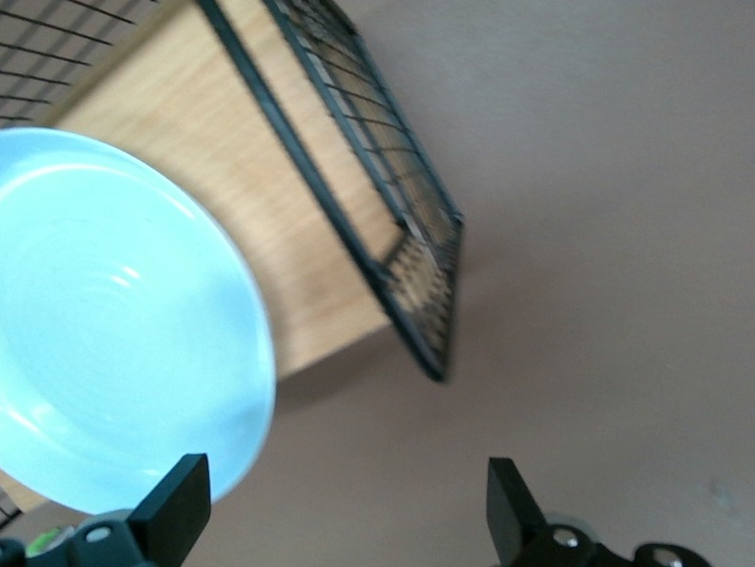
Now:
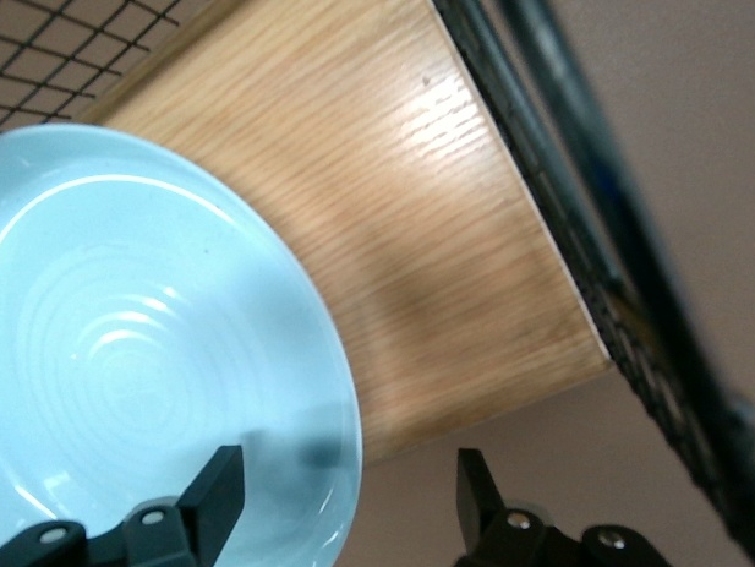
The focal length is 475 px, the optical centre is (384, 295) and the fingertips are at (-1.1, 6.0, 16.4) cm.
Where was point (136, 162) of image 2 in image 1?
[88, 154]
